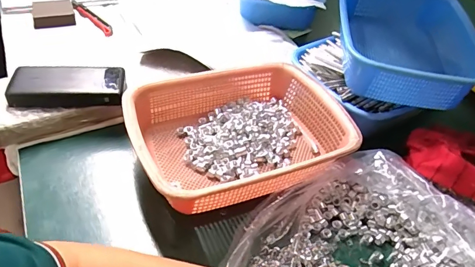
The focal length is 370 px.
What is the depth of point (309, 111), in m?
0.488
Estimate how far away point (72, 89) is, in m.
0.532
